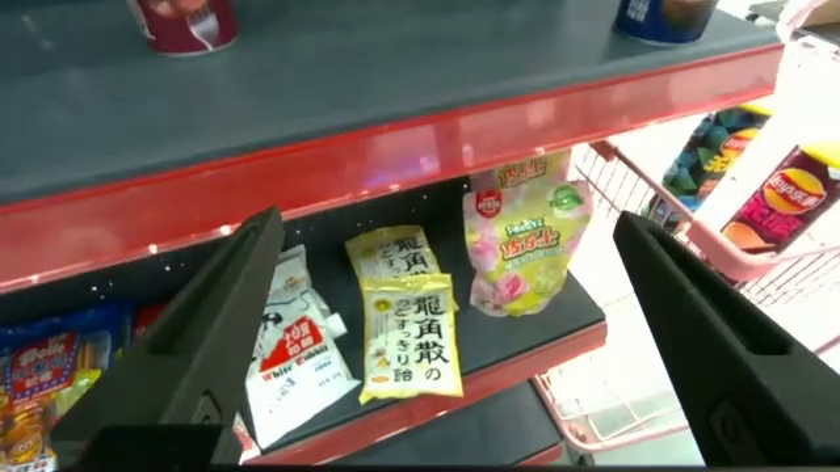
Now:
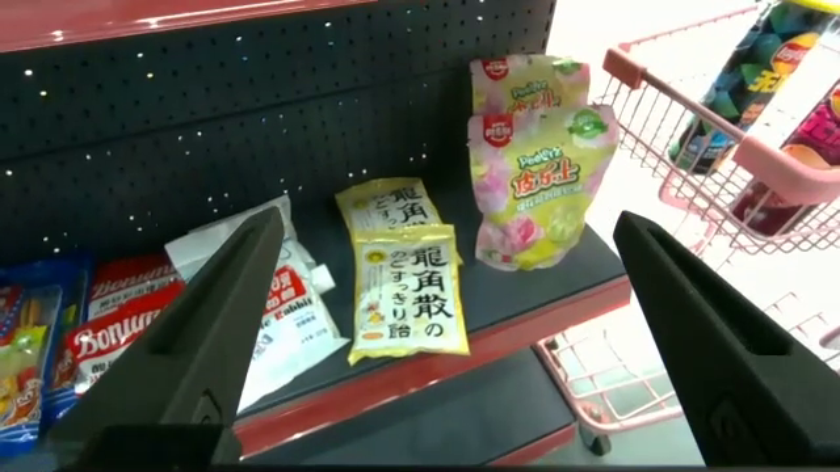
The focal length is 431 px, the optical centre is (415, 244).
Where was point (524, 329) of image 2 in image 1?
[511, 370]
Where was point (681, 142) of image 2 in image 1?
[650, 205]
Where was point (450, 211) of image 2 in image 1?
[448, 261]
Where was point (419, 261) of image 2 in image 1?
[420, 310]
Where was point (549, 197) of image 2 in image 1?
[533, 258]
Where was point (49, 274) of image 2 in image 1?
[98, 320]
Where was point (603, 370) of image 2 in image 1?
[588, 395]
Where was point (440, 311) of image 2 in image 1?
[438, 357]
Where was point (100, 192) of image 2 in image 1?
hidden
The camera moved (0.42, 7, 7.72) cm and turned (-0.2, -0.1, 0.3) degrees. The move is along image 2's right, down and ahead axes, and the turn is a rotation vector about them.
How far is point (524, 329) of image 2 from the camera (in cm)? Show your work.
Match in image 1: (511, 370)
Lens distortion: small
Corrected for the turn = (511, 370) rotated by (0.2, 0.1, -0.3) degrees = (512, 368)
Disparity in y = 368 − 329 = 39 px
Pixels from centre = 368 − 244 = 124 px
Depth = (focal length × move down − pixels from centre × move ahead) ÷ disparity = (431 × 7 − 124 × 7.72) ÷ 39 = (3017 − 957.28) ÷ 39 = 2059.72 ÷ 39 = 52.8 cm
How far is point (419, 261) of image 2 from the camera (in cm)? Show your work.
Match in image 1: (420, 310)
Lens distortion: small
Corrected for the turn = (420, 310) rotated by (0.2, 0.1, -0.3) degrees = (421, 308)
Disparity in y = 308 − 261 = 47 px
Pixels from centre = 308 − 244 = 64 px
Depth = (focal length × move down − pixels from centre × move ahead) ÷ disparity = (431 × 7 − 64 × 7.72) ÷ 47 = (3017 − 494.08) ÷ 47 = 2522.92 ÷ 47 = 53.7 cm
